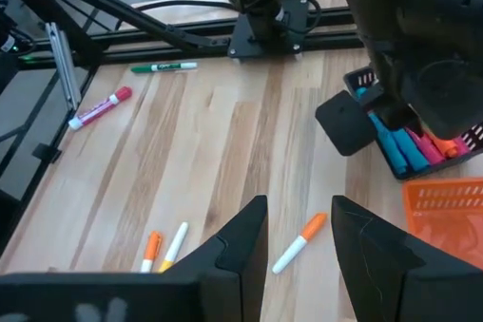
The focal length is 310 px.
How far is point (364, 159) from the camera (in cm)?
38.9
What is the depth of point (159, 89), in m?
0.541
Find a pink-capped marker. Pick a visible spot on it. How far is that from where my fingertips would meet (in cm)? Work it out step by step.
Where the fingertips would meet: pixel (299, 204), depth ≈ 10.9 cm
Pink-capped marker: pixel (82, 121), depth ≈ 53.7 cm
Ahead = object depth − fingertip depth = 53.7 − 10.9 = 42.8 cm
Right of the fingertips ≈ -34.0 cm
Down from the fingertips ≈ -7.3 cm
Straight-line distance = √(ahead² + right² + down²) = √(42.8² + (-34.0)² + (-7.3)²) = 55.1 cm
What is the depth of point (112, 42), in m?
0.612
